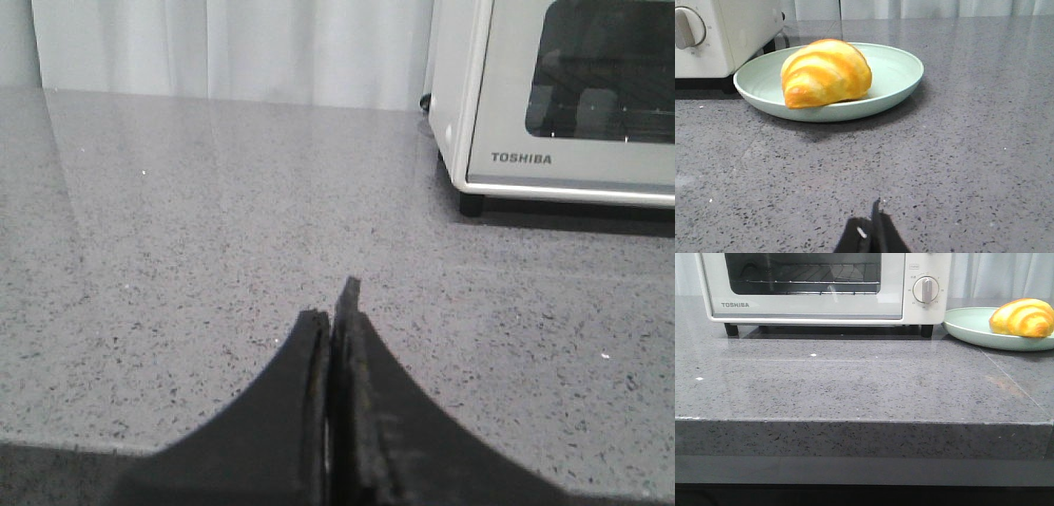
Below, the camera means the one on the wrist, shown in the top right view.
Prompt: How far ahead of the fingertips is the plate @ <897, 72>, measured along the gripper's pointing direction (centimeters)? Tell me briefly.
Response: 30.8 cm in the pointing direction.

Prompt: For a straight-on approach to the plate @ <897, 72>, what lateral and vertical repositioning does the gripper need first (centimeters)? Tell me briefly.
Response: 3.4 cm right and 1.3 cm up.

